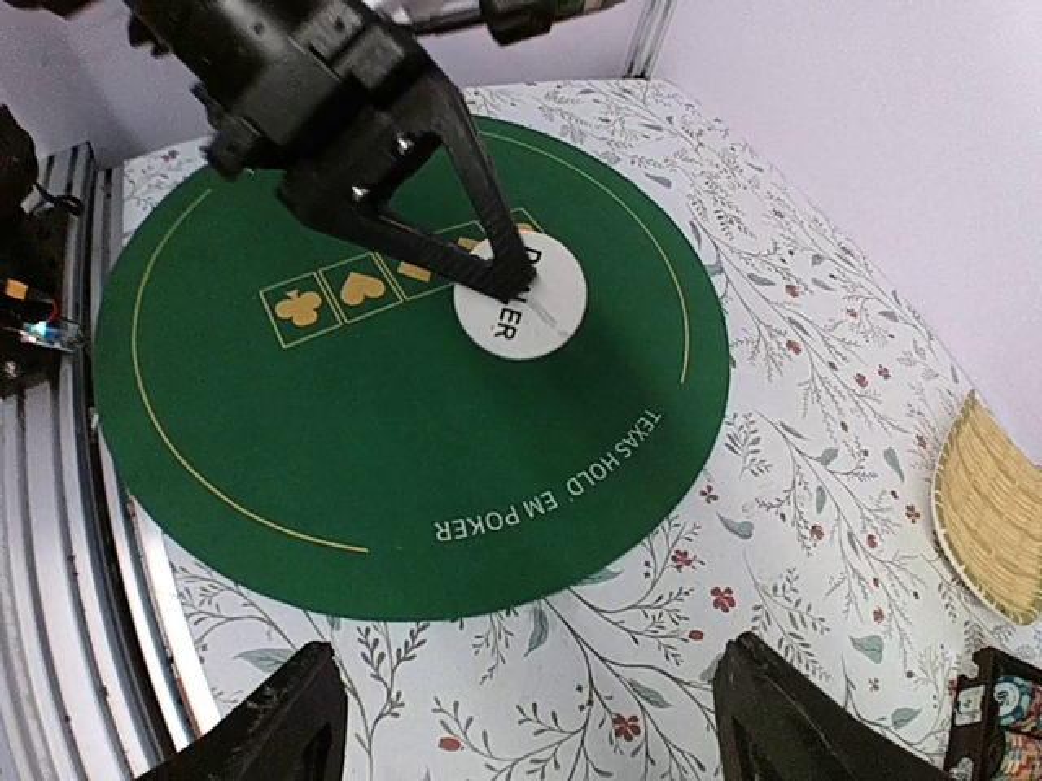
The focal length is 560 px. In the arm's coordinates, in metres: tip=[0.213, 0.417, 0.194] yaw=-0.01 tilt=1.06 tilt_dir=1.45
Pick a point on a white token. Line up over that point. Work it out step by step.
White token: at (523, 329)
Where the gripper would land: (459, 705)
Gap right in the picture ≈ 0.012 m
Gap up in the picture ≈ 0.139 m
Picture right, in the arm's axes = (cos(yaw), sin(yaw)) = (cos(-0.01), sin(-0.01)) = (1.000, -0.010)
Picture up, in the arm's axes = (-sin(yaw), cos(yaw)) = (0.010, 1.000)
Move = gap right · picture right + gap up · picture up = 0.012 · (1.000, -0.010) + 0.139 · (0.010, 1.000) = (0.013, 0.139) m
Goal = tip + move = (0.213, 0.417) + (0.013, 0.139) = (0.226, 0.556) m
Distance to move = √(0.013² + 0.139²) = 0.140 m
Already lined up (within 0.02 m)? 0.140 ≥ 0.02, so no
